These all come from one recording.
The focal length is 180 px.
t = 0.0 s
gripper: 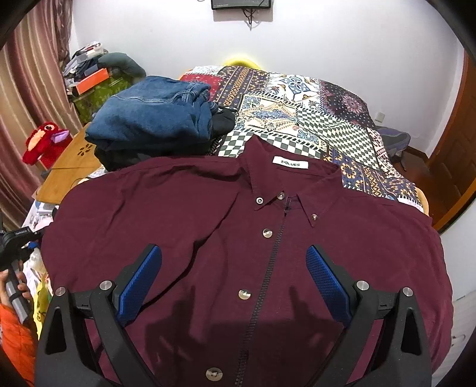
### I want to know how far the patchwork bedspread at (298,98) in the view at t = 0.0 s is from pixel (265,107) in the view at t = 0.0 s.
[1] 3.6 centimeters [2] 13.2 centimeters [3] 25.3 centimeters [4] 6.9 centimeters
2

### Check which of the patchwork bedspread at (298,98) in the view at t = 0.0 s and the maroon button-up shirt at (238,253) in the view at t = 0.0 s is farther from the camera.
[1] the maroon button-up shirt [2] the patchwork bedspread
2

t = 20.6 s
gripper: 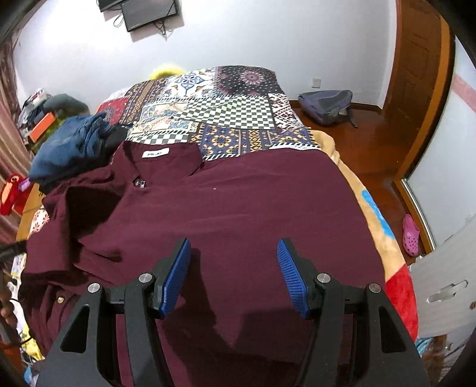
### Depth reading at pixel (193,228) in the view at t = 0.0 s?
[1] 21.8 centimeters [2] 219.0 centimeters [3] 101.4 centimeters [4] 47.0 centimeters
1

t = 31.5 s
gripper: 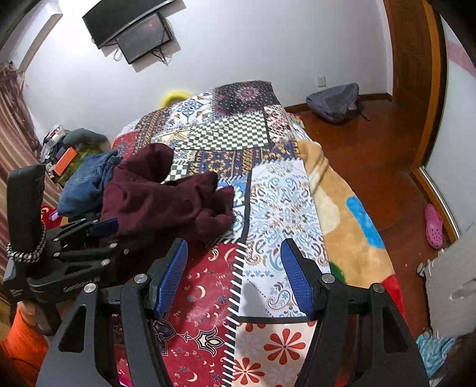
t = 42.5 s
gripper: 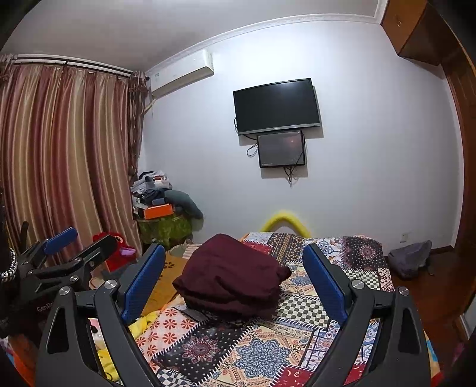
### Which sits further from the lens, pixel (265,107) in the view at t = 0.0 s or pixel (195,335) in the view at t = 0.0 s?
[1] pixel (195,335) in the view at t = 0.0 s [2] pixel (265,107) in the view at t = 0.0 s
2

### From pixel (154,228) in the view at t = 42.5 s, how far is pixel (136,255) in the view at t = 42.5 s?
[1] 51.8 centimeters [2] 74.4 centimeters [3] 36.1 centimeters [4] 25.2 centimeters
1

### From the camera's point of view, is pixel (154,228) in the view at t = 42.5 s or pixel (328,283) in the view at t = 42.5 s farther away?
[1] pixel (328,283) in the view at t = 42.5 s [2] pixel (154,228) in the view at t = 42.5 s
2

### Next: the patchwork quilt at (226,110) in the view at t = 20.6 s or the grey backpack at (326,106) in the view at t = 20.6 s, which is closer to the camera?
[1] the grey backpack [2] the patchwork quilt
2

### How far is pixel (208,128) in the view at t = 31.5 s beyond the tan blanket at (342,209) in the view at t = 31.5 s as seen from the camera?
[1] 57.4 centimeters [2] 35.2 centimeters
2

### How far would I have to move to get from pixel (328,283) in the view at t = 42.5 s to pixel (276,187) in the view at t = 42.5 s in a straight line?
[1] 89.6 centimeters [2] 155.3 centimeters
2

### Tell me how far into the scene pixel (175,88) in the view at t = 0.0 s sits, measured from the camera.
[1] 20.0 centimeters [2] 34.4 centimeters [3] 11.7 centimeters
2

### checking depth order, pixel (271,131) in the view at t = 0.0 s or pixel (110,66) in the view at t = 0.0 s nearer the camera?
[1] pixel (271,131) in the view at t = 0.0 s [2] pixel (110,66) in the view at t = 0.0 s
1

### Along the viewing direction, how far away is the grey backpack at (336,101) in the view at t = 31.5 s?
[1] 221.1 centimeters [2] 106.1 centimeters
2

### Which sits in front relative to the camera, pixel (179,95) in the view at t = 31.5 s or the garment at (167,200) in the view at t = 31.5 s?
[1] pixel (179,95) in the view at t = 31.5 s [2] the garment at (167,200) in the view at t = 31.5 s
2

